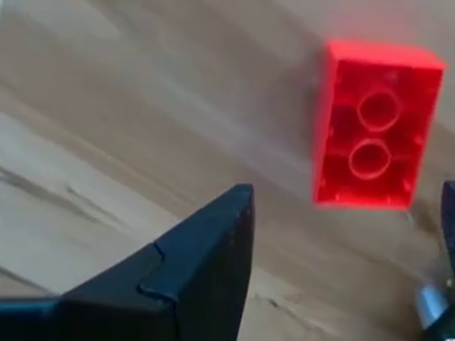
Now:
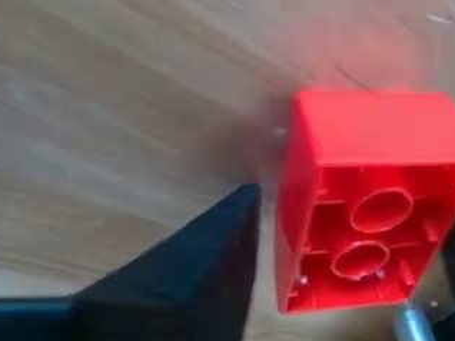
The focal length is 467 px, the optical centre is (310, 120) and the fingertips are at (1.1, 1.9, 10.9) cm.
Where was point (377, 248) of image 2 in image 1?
[380, 150]
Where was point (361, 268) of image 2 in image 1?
[371, 170]
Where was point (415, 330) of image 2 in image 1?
[431, 302]
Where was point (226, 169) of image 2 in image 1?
[279, 111]
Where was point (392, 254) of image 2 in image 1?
[392, 161]
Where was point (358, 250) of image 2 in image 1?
[367, 148]
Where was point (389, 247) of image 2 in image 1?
[389, 151]
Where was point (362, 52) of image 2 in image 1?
[368, 20]
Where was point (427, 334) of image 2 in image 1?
[442, 299]
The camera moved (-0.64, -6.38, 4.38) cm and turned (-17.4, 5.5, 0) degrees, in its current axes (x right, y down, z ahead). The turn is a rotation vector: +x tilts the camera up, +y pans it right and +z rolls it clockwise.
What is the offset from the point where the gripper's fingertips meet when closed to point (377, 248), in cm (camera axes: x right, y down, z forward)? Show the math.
Match in image 1: (380, 150)
Lens distortion: small
With the camera's turn undone = (380, 150) rotated by (17.4, -5.5, 0) degrees = (336, 6)
Disparity in y = 6 - 248 = -242 px
Pixels from centre = 6 - 120 = -114 px
Depth = (focal length · move down - pixels from centre · move ahead) / disparity = (467 · (-6.38) - (-114) · 4.38) / (-242) = (-2979.46 - (-499.32)) / (-242) = -2480.14 / (-242) = 10.2 cm
Right of the camera = (x - centre x) · depth / focal length = (377 - 310) · 10.2 / 467 = 1.5 cm
Down from the camera = (y - centre y) · depth / focal length = (248 - 120) · 10.2 / 467 = 2.8 cm
Offset = (right, down, depth) - fingertips = (1.5, 2.8, 10.2) - (1.1, 1.9, 10.9) = (0.4, 0.9, -0.7) cm
Between the fingers? yes
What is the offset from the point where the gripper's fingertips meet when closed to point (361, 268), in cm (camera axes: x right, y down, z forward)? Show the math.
Match in image 1: (371, 170)
Lens distortion: small
With the camera's turn undone = (371, 170) rotated by (17.4, -5.5, 0) degrees = (326, 27)
Disparity in y = 27 - 268 = -241 px
Pixels from centre = 27 - 120 = -93 px
Depth = (focal length · move down - pixels from centre · move ahead) / disparity = (467 · (-6.38) - (-93) · 4.38) / (-241) = (-2979.46 - (-407.34)) / (-241) = -2572.12 / (-241) = 10.7 cm
Right of the camera = (x - centre x) · depth / focal length = (361 - 310) · 10.7 / 467 = 1.2 cm
Down from the camera = (y - centre y) · depth / focal length = (268 - 120) · 10.7 / 467 = 3.4 cm
Offset = (right, down, depth) - fingertips = (1.2, 3.4, 10.7) - (1.1, 1.9, 10.9) = (0.1, 1.5, -0.2) cm
Between the fingers? maybe
